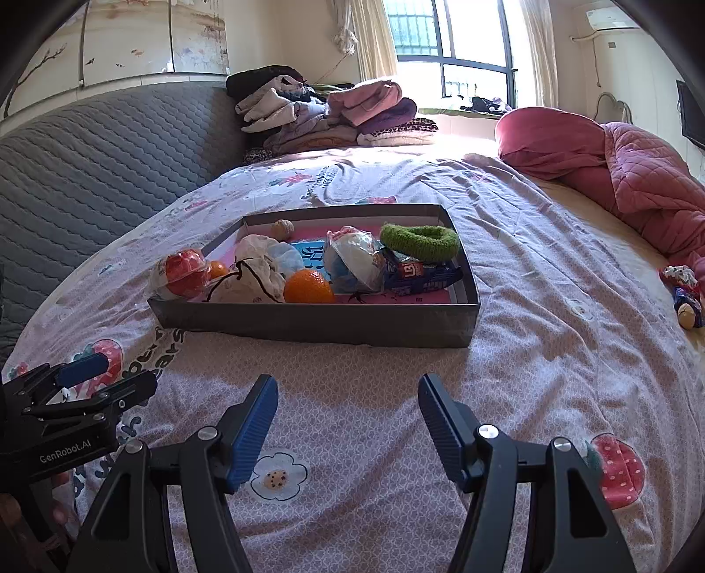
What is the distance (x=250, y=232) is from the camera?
402 mm

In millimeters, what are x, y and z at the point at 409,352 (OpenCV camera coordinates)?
(41, 31, 184)

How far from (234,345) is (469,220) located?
351mm

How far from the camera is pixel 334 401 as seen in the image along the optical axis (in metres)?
0.159

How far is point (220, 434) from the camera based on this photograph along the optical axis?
0.073 metres

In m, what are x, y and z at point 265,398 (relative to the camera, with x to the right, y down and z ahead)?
(-0.034, 0.037, 0.103)

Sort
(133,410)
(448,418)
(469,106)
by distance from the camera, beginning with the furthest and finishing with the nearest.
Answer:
1. (469,106)
2. (133,410)
3. (448,418)

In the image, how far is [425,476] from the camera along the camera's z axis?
117mm

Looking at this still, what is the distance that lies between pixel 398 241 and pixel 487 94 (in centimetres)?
360.3

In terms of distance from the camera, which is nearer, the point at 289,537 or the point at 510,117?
the point at 289,537

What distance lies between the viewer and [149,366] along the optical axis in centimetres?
19.2

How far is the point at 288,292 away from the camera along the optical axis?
205mm

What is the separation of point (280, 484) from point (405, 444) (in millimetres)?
72

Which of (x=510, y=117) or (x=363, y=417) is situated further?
(x=510, y=117)

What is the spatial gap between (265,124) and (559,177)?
126.4 cm

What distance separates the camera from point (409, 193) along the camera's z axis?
46.5 cm

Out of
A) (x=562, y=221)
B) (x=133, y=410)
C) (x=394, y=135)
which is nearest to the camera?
(x=133, y=410)

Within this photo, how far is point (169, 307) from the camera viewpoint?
21.5 cm

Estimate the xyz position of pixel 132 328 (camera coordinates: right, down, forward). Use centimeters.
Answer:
(-26.1, 2.4, 24.7)

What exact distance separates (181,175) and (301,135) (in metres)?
0.618

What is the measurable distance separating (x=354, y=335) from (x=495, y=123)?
303.6 cm

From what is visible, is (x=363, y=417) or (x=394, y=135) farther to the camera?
(x=394, y=135)

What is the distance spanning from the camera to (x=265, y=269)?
0.220 metres
